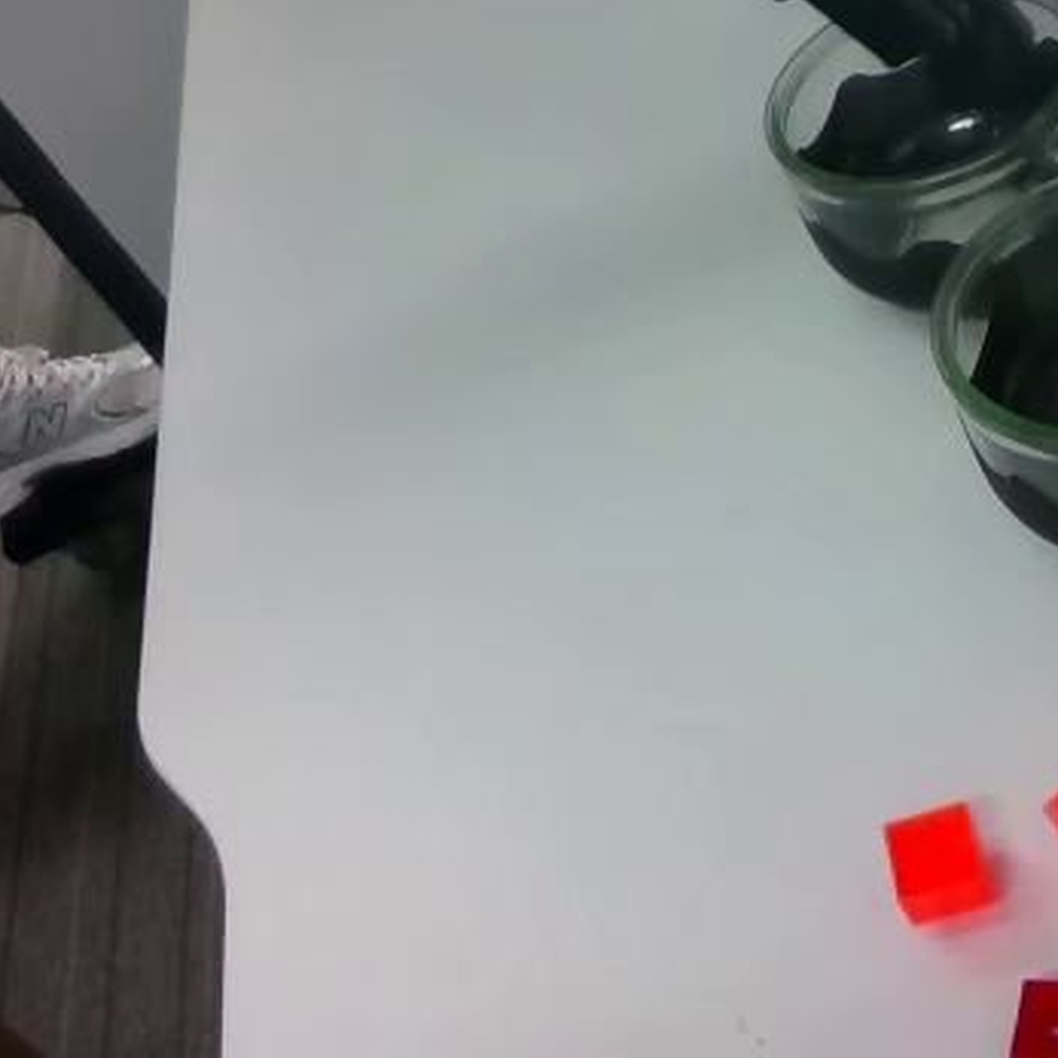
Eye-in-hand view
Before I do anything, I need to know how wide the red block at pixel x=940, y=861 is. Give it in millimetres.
16 mm

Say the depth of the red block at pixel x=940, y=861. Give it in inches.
12.6 in

